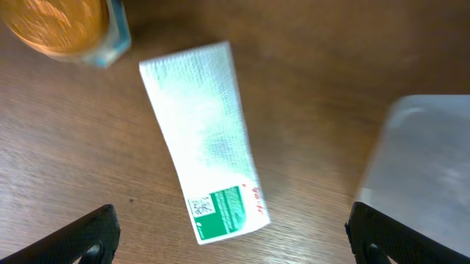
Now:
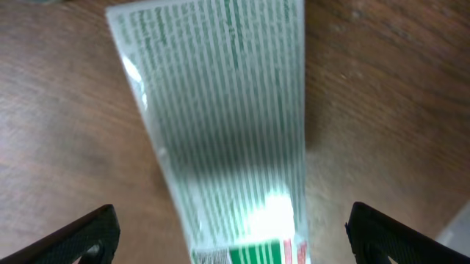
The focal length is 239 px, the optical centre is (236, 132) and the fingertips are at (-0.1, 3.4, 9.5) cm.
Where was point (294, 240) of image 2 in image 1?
[249, 185]
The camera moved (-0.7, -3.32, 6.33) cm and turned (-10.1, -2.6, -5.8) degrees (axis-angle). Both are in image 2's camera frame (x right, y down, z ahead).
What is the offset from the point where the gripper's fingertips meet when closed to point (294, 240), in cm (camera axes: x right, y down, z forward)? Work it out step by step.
Same point in image 1: (249, 185)
Lens distortion: small
With the camera's turn undone = (249, 185) rotated by (10.1, 2.6, 5.8) degrees = (256, 144)
Disparity in y = 144 - 240 = -96 px
Pixels from centre = 144 - 132 = 12 px
Depth = (focal length * move down - pixels from centre * move ahead) / disparity = (239 * (-3.32) - 12 * 6.33) / (-96) = (-793.48 - 75.96) / (-96) = -869.44 / (-96) = 9.1 cm
Right of the camera = (x - centre x) * depth / focal length = (294 - 236) * 9.1 / 239 = 2.2 cm
Down from the camera = (y - centre y) * depth / focal length = (240 - 132) * 9.1 / 239 = 4.1 cm
From the fingertips = (right, down, depth) - fingertips = (2.2, 4.1, 9.1) - (-0.1, 3.4, 9.5) = (2.3, 0.7, -0.4) cm
If I closed now, would that point be between the fingertips? maybe
